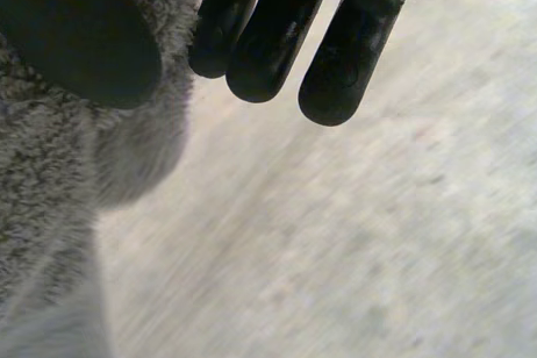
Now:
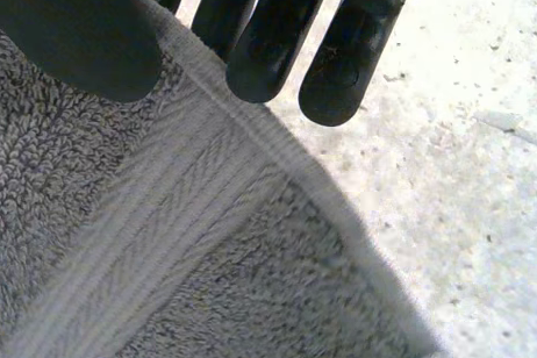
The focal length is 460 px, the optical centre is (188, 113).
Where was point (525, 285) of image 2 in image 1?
out of view
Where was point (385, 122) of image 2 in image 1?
[418, 226]
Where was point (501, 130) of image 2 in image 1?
out of view
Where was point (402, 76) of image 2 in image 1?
[436, 179]
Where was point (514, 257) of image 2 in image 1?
out of view
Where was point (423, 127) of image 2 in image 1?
[458, 236]
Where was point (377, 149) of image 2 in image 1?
[409, 254]
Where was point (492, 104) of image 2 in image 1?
[531, 219]
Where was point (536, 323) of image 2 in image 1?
out of view
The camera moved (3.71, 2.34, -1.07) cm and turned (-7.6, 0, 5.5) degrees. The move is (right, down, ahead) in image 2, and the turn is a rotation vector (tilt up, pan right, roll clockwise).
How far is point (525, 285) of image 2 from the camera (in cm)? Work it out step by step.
Same point in image 1: out of view, so can't triangulate
Depth by eye: about 45.3 cm
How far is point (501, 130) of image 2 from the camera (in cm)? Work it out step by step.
Same point in image 1: out of view, so can't triangulate
Depth by eye: about 50.5 cm
